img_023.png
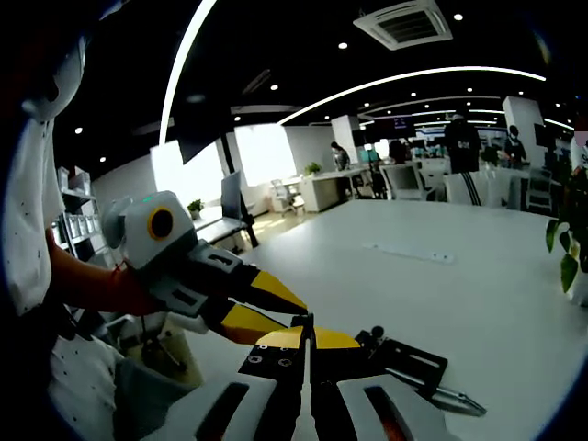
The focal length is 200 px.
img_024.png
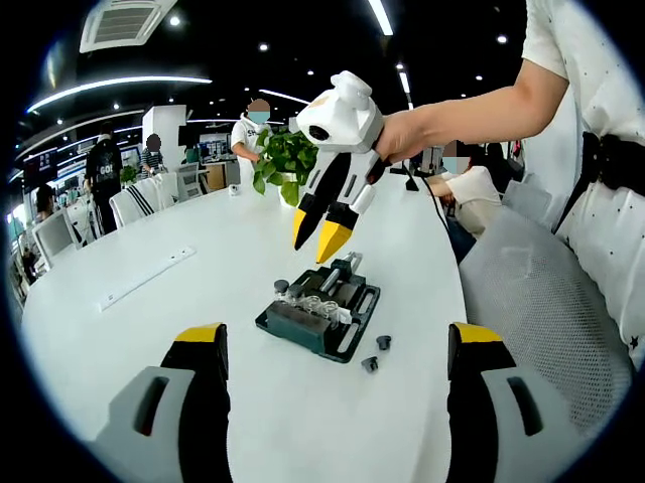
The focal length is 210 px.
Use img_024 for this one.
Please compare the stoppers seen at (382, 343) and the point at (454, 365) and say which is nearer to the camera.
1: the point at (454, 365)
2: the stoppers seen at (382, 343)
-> 1
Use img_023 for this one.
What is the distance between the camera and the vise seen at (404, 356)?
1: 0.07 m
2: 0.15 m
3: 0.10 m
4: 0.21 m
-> 4
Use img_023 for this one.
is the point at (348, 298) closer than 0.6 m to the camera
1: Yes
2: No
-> 1
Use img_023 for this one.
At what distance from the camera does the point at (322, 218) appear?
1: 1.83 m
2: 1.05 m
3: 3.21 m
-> 2
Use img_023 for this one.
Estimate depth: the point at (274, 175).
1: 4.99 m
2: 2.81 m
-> 1
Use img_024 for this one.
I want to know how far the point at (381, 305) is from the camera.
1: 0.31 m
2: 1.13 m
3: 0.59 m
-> 1
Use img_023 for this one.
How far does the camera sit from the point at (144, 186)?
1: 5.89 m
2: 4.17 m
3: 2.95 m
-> 3
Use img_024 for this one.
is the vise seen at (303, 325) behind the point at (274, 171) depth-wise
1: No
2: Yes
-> 1
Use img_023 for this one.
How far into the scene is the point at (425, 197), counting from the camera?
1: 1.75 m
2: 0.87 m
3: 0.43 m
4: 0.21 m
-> 1
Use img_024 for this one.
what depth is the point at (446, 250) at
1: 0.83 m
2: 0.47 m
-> 2
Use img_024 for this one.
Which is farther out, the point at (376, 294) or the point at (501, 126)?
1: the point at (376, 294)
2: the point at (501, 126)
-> 1
